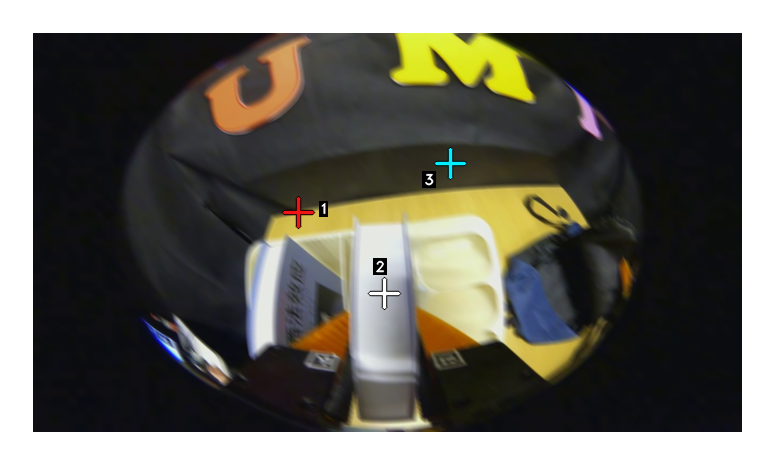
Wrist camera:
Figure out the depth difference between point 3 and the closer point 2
267 mm
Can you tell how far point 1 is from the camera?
499 mm
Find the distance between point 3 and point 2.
397 mm
